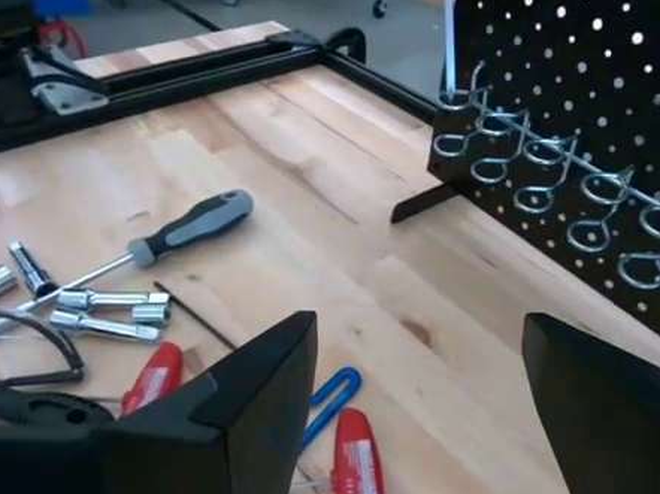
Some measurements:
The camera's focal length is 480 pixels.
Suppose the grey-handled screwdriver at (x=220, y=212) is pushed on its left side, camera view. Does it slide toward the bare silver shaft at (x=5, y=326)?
No.
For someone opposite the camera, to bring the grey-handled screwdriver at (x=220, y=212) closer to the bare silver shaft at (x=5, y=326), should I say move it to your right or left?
Right.
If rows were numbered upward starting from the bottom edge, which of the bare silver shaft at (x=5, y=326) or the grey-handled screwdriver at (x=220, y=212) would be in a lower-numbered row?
The bare silver shaft.
